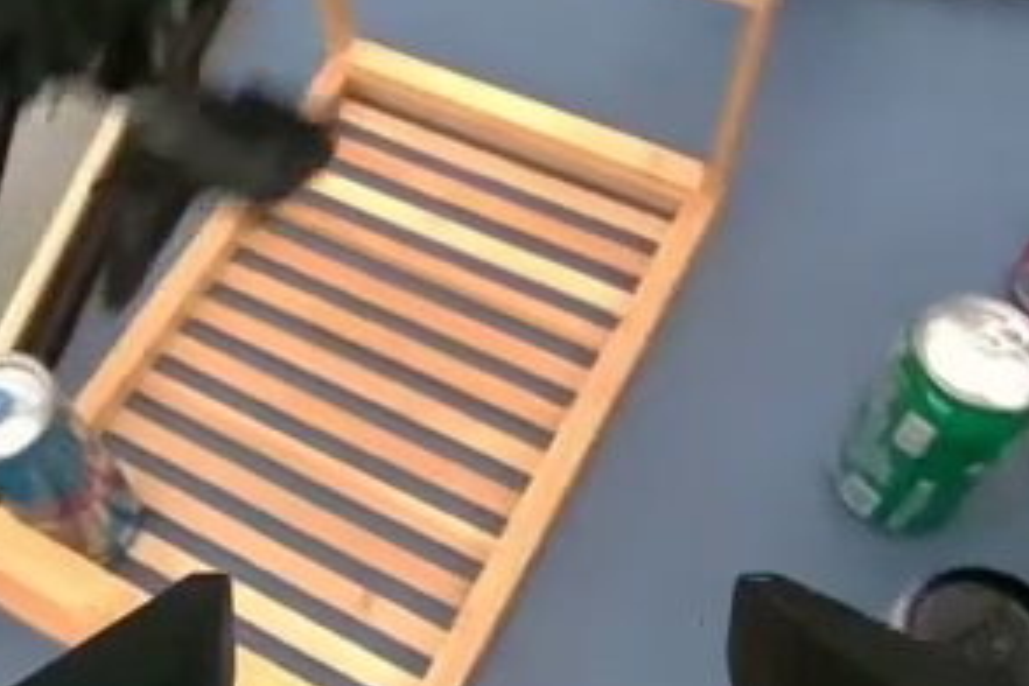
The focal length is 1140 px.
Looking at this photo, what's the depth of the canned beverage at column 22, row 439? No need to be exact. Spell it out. forty-seven centimetres
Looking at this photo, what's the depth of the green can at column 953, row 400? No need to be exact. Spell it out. forty-six centimetres
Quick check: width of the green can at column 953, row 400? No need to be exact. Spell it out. six centimetres
